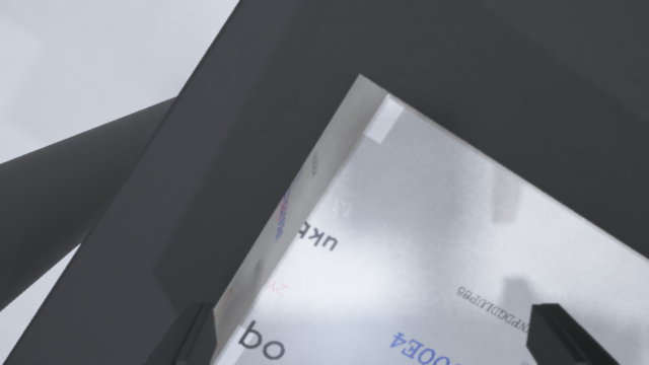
**How far to the side of the end effector does the box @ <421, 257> lie?**
right by 0.6 inches

**How far to the side of the end effector does point <162, 137> lie?**
left by 3.1 inches

**How far to the side of the end effector does point <263, 302> lie?**
left by 1.1 inches

**How far to the side of the end effector does point <75, 313> lie?**
left by 5.1 inches

**Would the hand remain short of the box following a 2.1 inches forward move along its axis?**
no

**What's the depth of point <75, 313> in this frame?**
roughly 8.1 inches

